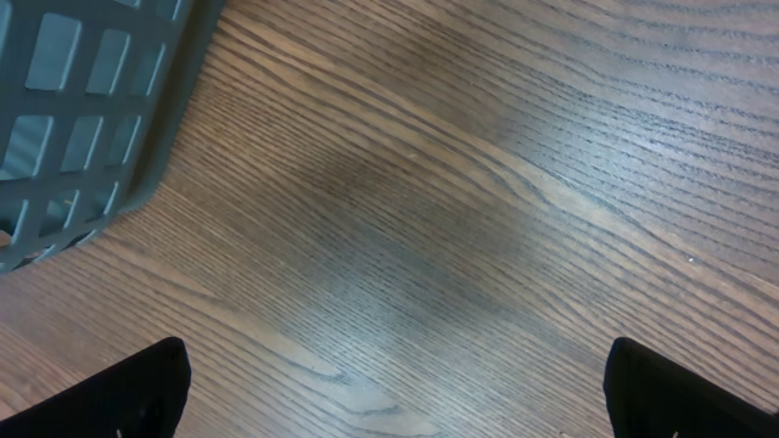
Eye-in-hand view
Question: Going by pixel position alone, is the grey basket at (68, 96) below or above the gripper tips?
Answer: The grey basket at (68, 96) appears above the gripper tips in the picture.

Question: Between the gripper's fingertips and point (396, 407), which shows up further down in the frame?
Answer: In the frame, point (396, 407) appears further down.

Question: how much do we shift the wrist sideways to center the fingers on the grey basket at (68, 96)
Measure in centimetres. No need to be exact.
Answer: That's 12 centimetres to the left.

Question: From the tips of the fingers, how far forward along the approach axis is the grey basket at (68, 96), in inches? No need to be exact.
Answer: The grey basket at (68, 96): 3 inches.

